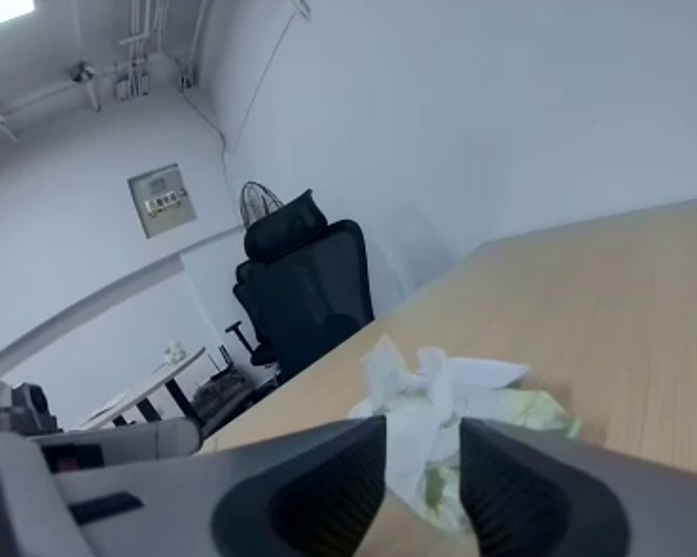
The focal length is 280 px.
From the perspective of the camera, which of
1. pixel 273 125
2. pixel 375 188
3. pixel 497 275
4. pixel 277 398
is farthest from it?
pixel 273 125

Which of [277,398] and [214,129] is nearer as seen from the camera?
[277,398]

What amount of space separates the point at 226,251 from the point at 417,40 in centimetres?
238.3

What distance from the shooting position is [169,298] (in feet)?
8.028

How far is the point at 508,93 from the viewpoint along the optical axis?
635 mm

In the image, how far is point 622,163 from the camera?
1.530 ft

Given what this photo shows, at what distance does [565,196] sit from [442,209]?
45.7cm

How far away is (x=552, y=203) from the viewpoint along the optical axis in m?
0.664

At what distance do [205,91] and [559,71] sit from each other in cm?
307.4

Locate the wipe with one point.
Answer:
(428, 374)

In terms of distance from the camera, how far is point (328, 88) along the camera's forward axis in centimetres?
122.0

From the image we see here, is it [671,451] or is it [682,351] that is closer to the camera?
[671,451]

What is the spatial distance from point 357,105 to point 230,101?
1.616m

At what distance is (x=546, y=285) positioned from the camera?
15.14 inches

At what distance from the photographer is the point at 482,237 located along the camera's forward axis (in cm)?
91.5

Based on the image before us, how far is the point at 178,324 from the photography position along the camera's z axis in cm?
247.3

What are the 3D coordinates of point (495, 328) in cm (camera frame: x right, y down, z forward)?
(19.9, 7.1, 35.4)

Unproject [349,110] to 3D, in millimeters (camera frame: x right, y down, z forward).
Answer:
(-26, -729, 1178)
